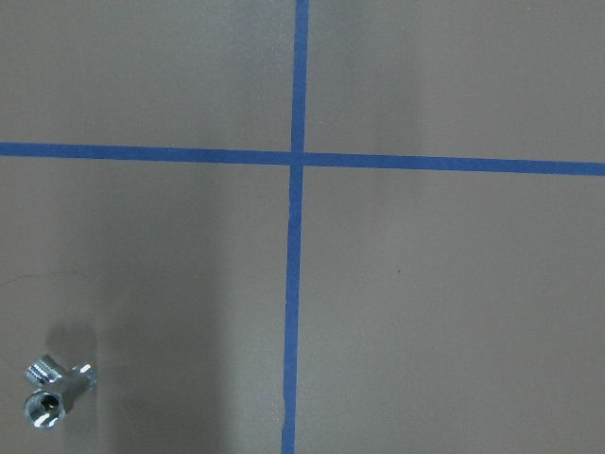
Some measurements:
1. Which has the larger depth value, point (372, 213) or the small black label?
I can't see the small black label here.
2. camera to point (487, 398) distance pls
The camera is 0.341 m from point (487, 398).
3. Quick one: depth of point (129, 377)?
Looks like 0.329 m.
